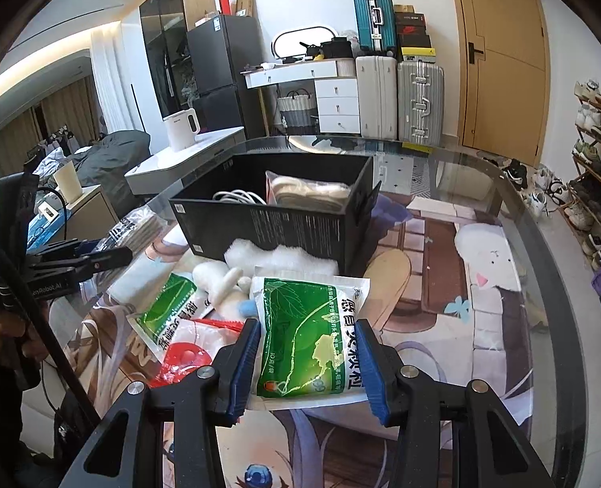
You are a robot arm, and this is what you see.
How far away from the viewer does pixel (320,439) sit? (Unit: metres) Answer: The camera sees pixel (320,439) at a depth of 0.110 metres.
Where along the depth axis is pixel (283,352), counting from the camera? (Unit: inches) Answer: In this image, the depth of pixel (283,352) is roughly 4.1 inches.
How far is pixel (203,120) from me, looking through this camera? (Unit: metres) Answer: The distance between the lens and pixel (203,120) is 2.262 metres.
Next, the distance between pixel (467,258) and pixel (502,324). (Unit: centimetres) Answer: A string stretched from pixel (467,258) to pixel (502,324) would measure 8.1 centimetres.
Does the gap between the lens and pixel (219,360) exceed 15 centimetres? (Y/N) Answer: N
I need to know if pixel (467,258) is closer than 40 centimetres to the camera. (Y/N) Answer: Y
